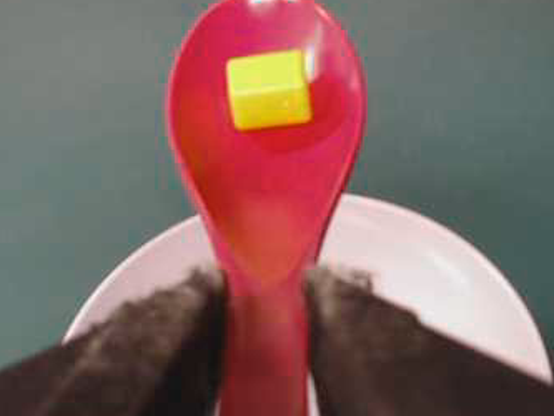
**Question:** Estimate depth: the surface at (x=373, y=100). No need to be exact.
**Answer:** 49 centimetres

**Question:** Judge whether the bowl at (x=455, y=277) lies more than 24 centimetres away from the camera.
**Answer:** Yes

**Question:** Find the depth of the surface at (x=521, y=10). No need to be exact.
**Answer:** 51 centimetres

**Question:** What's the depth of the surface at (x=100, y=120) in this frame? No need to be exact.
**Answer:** 50 centimetres

